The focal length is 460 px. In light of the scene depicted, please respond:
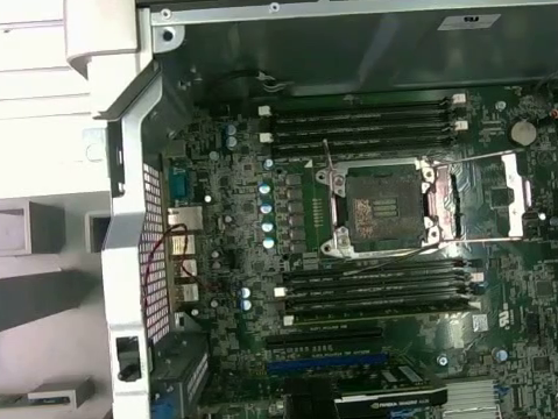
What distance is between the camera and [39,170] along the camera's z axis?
0.376 metres

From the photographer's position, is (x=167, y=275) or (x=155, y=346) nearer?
(x=155, y=346)

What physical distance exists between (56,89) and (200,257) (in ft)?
0.610

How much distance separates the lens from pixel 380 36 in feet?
0.832

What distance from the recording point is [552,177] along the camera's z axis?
362 millimetres

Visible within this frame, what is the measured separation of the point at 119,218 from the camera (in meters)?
0.219

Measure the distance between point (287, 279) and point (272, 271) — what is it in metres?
0.014

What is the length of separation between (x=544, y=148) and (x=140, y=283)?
0.327m

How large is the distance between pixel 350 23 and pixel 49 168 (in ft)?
0.896

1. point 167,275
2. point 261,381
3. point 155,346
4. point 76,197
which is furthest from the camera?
point 76,197

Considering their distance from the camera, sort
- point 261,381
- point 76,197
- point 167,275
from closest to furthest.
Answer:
point 167,275
point 261,381
point 76,197

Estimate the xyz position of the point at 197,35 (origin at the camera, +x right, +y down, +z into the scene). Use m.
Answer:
(-0.040, -0.085, 0.228)

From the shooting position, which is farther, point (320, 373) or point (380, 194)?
point (380, 194)

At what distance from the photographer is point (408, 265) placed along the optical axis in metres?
0.354

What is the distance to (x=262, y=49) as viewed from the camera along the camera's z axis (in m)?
0.261

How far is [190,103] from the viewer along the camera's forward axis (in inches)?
12.20

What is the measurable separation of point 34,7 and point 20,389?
0.311m

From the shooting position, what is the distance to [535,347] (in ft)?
1.160

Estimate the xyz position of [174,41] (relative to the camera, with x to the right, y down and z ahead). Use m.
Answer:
(-0.048, -0.077, 0.214)

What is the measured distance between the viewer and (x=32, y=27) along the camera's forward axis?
0.384m

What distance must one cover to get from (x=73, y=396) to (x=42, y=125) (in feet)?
0.709

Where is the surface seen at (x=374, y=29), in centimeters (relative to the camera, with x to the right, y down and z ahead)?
(5.0, -9.4, 24.1)

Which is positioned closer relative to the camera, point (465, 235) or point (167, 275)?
point (167, 275)
